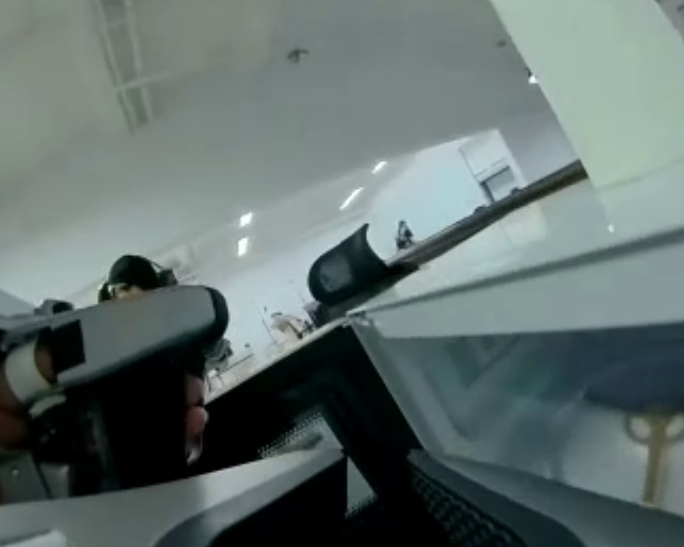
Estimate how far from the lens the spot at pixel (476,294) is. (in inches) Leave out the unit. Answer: 5.5
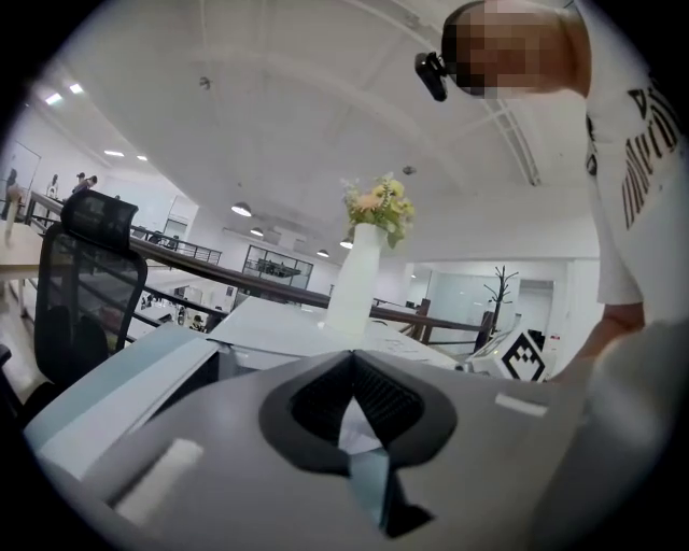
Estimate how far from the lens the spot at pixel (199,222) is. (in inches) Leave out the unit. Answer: 150.6
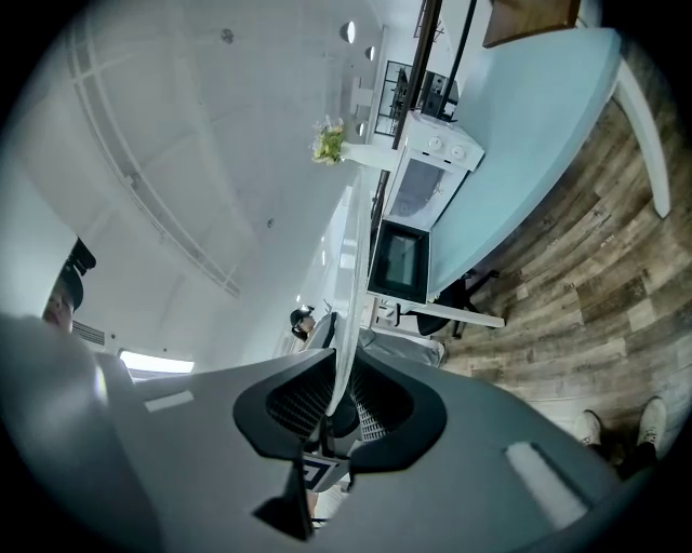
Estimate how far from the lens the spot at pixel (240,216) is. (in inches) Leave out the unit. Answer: 108.6
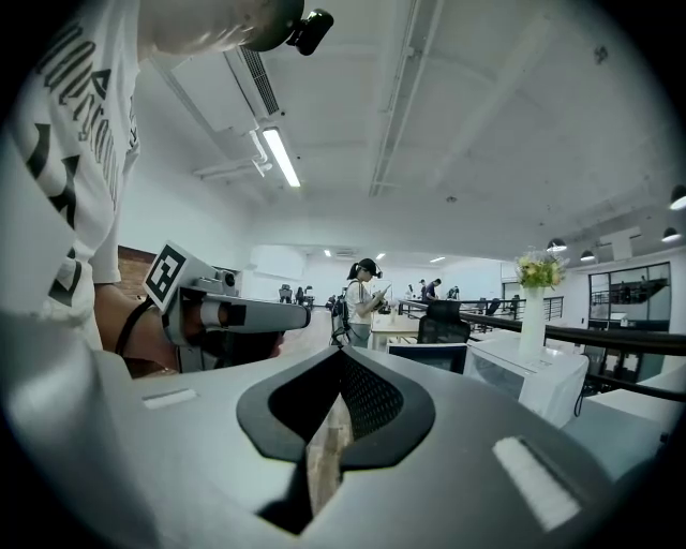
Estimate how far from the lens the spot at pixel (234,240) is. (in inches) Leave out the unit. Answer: 121.8
